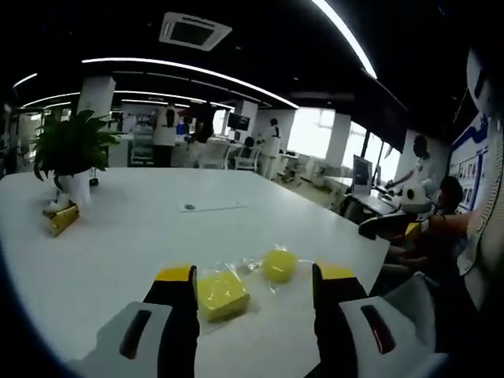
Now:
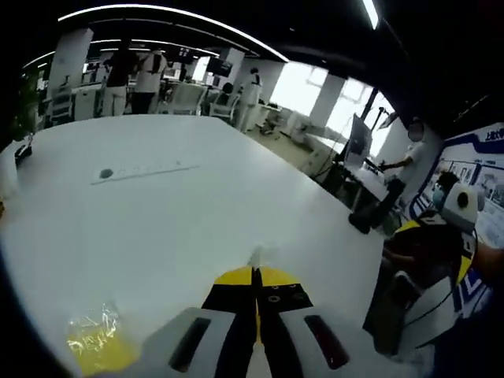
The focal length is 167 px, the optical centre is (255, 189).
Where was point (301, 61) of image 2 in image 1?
[309, 106]
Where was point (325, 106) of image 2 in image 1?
[338, 146]
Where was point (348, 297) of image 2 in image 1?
[359, 270]
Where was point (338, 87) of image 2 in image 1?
[346, 125]
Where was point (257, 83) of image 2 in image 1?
[276, 135]
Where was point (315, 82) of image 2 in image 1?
[325, 124]
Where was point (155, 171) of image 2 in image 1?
[224, 207]
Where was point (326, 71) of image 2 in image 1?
[333, 111]
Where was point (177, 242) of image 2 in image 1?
[252, 241]
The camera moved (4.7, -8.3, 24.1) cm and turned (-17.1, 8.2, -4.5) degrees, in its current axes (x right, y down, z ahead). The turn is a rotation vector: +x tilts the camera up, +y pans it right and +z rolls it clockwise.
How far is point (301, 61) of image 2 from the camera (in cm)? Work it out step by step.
Same point in image 1: (309, 106)
Lens distortion: too large to triangulate
Estimated depth ≈ 399.9 cm
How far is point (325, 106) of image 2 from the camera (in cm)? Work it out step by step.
Same point in image 1: (338, 146)
Lens distortion: too large to triangulate
Estimated depth ≈ 404.2 cm
